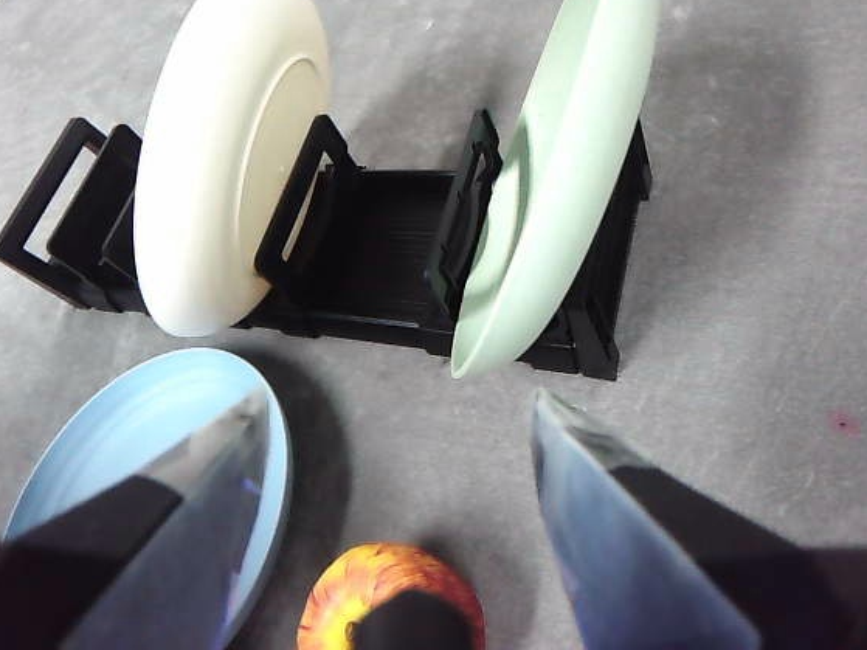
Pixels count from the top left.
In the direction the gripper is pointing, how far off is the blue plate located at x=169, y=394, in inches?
10.4 in ahead.
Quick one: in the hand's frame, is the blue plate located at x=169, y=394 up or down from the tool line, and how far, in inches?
Move the gripper 6.1 in down.
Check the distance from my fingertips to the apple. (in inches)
Something like 6.5 in.
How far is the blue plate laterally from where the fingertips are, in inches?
5.6 in to the left.
